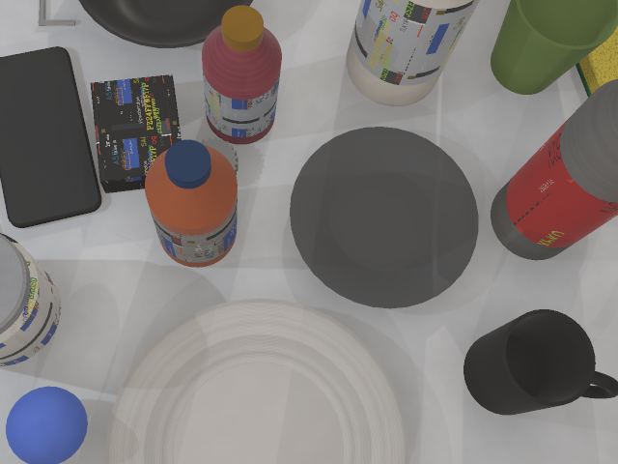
How far apart, point to point, are the spot at (558, 44) and the ball at (46, 425)? Tell me briefly.
Answer: A string stretched from the spot at (558, 44) to the ball at (46, 425) would measure 48.3 centimeters.
From this vantage point, how far off is the cup at (542, 57)? Tell me briefly.
Answer: Along the camera's viewing axis, the cup at (542, 57) is 63.3 centimeters out.
is the spot at (165, 367) further away than 31 centimeters from cam
Answer: Yes
What's the camera's distance to the ball at (46, 425)? Tell me briefly.
Answer: The ball at (46, 425) lies at roughly 53.1 centimeters from the camera.
Need depth of the spot at (304, 427) from the camera. Tell me briefly.
Answer: The spot at (304, 427) sits 59.8 centimeters from the camera.
In this photo, does the phone at (43, 140) lie less than 100 centimeters from the point the shot was taken from?
Answer: Yes
Quick one: depth of the mug at (536, 365)? Tell me briefly.
Answer: The distance between the lens and the mug at (536, 365) is 63.1 centimeters.
Quick one: depth of the spot at (558, 44)? Tell me briefly.
Answer: The distance between the lens and the spot at (558, 44) is 60.9 centimeters.
